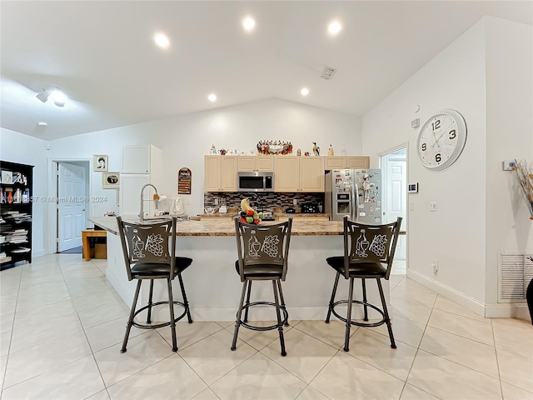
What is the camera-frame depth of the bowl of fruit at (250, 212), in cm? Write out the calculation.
Edge pixels: (247, 198), (247, 223)
Actual size parallel to the image plane ~ 21.6 cm
Apparent size = 223 - 198 = 25 px
Focal length ~ 220 px
Distance from the camera = focal length * actual size / apparent size = 220 * 21.6 / 25 = 190.1 cm
